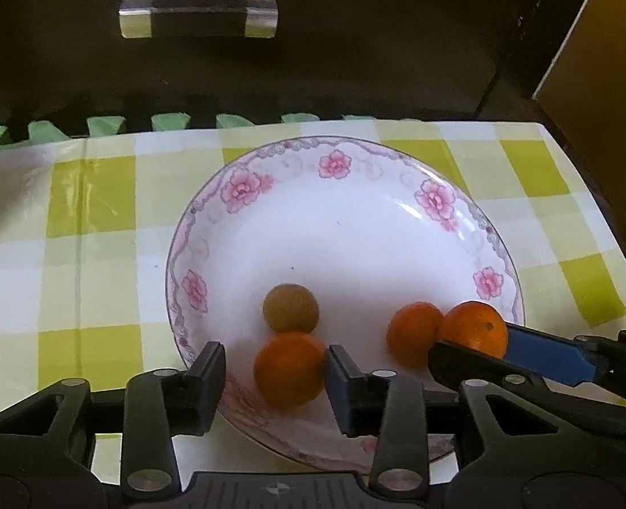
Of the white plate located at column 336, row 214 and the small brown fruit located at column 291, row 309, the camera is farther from the white plate.
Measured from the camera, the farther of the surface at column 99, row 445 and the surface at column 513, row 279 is the surface at column 513, row 279.
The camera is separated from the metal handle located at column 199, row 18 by 20.8 cm.
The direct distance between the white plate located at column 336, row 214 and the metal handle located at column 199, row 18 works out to 14.0 cm.
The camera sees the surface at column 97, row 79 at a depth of 23.9 cm.
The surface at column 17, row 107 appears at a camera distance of 23.5 cm.
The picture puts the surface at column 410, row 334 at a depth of 19.5 cm.
